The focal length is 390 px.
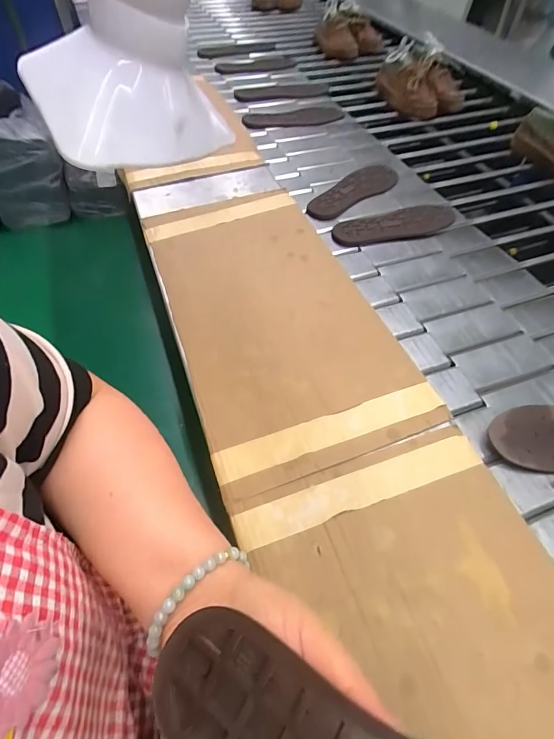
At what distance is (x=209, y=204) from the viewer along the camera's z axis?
2.103ft

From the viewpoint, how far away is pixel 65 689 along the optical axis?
0.605 feet

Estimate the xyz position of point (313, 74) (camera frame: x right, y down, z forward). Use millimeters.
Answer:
(106, -868, 1147)

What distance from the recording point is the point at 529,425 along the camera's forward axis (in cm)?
44.8

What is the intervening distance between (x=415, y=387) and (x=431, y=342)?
0.132m

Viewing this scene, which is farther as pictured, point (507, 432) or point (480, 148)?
point (480, 148)

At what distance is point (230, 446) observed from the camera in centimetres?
39.6

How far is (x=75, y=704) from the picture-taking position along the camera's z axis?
0.622ft

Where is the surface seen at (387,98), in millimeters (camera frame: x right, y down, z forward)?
(283, -691, 994)

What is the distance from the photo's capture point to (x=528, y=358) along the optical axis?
20.54 inches

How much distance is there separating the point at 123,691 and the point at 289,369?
314mm

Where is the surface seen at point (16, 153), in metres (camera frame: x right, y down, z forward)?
(-1.013, -0.840, 1.518)

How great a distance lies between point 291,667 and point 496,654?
209 mm

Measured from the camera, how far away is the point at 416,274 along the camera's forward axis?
61.7 centimetres

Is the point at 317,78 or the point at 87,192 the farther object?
the point at 87,192

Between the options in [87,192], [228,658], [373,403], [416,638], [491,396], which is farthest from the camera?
[87,192]

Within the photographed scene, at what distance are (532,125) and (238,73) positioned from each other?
0.769m

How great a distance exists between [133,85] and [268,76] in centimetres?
99.3

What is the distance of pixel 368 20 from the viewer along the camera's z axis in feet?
4.184

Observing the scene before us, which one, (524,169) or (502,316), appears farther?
(524,169)

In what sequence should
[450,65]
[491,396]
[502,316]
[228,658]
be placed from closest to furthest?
[228,658], [491,396], [502,316], [450,65]

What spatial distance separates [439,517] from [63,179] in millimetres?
1929

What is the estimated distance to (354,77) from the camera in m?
1.087
